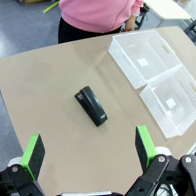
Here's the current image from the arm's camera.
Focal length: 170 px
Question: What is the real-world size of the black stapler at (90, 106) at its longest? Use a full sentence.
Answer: The estimate for the length of the black stapler at (90, 106) is 11.4 cm.

